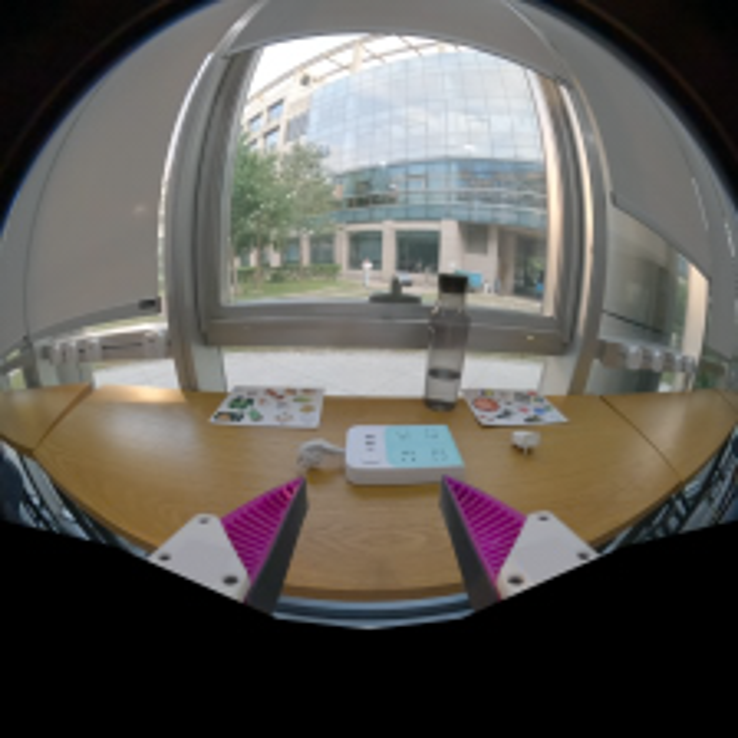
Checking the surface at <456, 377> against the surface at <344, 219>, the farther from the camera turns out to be the surface at <344, 219>.
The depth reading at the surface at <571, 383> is sixty centimetres.
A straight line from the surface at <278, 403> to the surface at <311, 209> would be forty-four centimetres long.
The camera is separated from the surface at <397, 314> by sixty-one centimetres.
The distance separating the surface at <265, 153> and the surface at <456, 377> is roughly sixty-eight centimetres.
